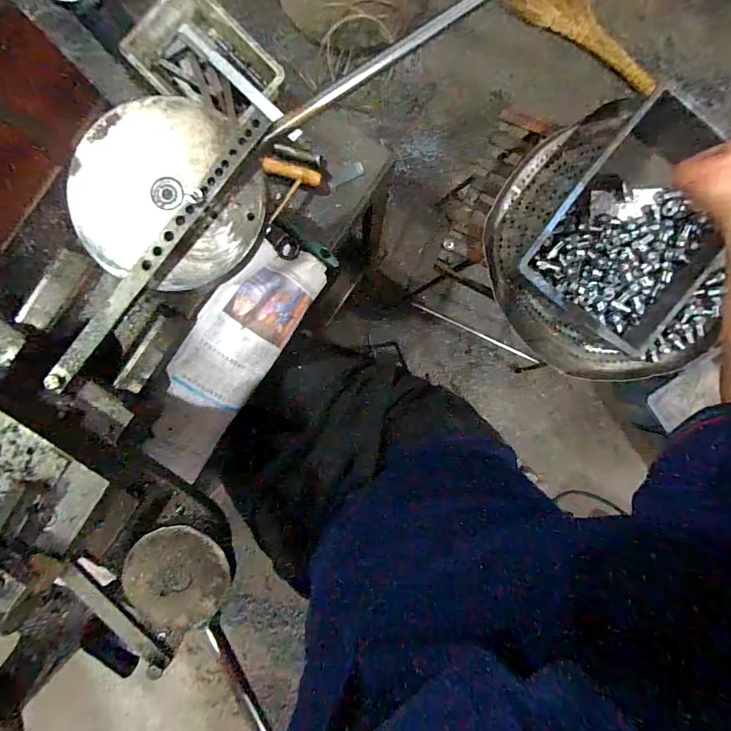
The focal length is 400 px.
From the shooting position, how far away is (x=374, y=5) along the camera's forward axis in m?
1.403

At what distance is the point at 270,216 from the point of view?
52.0cm

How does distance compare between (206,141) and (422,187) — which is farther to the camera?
(422,187)

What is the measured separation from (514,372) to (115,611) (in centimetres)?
118.3

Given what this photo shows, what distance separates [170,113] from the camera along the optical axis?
392 millimetres

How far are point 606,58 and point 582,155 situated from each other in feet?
3.327

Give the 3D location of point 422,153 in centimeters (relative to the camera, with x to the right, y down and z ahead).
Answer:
(18.8, -69.7, 130.1)

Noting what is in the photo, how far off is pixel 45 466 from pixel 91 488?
0.043 metres

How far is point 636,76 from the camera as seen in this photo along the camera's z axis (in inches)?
46.94

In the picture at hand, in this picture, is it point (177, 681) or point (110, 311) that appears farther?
point (177, 681)

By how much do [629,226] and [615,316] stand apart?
0.134 metres

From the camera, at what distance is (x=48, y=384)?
38.3 centimetres

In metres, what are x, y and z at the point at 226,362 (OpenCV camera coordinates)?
(-0.180, -0.004, 0.514)

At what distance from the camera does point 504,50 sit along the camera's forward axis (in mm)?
1303

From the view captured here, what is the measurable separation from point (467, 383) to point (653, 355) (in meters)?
0.713

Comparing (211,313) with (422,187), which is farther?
(422,187)

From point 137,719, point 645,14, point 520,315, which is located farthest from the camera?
point 645,14

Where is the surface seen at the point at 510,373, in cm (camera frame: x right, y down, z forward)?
(47.5, 2.5, 129.5)

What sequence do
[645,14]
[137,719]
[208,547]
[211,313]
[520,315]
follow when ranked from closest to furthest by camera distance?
[208,547]
[211,313]
[520,315]
[137,719]
[645,14]

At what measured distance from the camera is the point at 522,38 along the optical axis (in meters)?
1.280

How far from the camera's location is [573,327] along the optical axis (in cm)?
60.6

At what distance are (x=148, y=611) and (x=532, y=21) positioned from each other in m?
1.743

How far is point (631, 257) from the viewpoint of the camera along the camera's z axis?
0.536 meters
